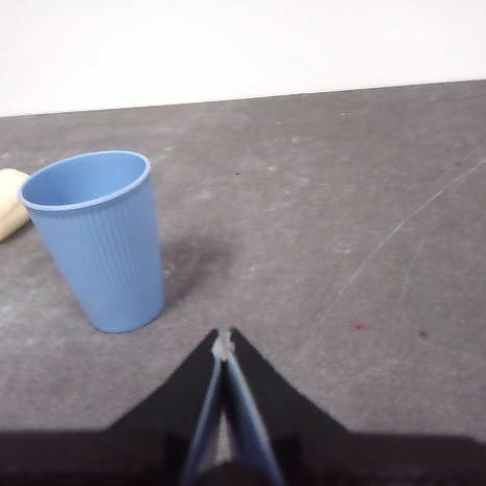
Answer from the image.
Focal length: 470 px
How far to the left or right of where the gripper is pointing is the cup at <110, 265>?
Left by 70 mm.
How far is it, along the gripper's heading, from the fingertips to the cup at <110, 265>?
~152 mm.
